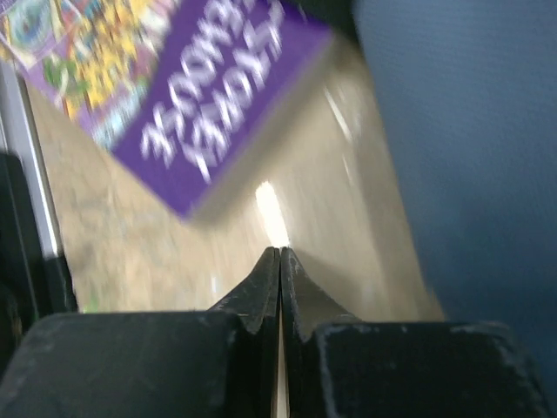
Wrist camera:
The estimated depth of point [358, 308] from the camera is fourteen centimetres.
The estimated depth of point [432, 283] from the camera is thirteen centimetres.
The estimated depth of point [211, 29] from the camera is fourteen centimetres.
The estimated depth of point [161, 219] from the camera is seventeen centimetres.
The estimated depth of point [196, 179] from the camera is fourteen centimetres.
